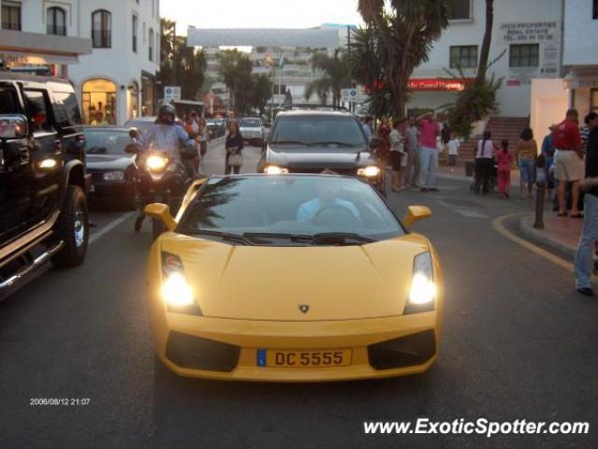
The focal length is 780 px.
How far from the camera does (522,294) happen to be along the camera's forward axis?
25.1 feet

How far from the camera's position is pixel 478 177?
19375mm

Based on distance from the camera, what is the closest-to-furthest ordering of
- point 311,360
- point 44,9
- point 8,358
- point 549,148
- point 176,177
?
1. point 311,360
2. point 8,358
3. point 176,177
4. point 549,148
5. point 44,9

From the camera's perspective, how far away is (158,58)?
55.2m

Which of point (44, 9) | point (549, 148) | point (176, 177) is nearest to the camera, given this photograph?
point (176, 177)

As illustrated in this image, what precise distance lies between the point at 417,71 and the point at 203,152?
22165 millimetres

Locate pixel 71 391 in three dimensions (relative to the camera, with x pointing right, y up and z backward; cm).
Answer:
(-136, -100, -464)

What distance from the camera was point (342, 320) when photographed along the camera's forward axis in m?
4.39

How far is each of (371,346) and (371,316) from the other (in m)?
0.18

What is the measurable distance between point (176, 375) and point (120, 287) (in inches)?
117

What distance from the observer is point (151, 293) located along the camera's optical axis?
4859 mm

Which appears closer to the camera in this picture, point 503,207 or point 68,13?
point 503,207

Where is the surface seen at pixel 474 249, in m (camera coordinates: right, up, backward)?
(2.38, -0.34, -10.55)

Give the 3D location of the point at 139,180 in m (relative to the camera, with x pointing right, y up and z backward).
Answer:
(-2.15, 0.60, -10.49)

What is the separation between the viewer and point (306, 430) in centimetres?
407

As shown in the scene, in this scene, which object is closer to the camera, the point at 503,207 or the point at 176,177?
the point at 176,177

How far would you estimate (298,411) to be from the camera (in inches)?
171

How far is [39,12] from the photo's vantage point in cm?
4128

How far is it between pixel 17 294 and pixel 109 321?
1.54 m

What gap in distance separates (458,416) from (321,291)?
3.42 feet

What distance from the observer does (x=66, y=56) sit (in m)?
26.1

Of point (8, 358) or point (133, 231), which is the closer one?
point (8, 358)

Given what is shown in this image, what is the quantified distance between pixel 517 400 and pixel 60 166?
17.8 feet
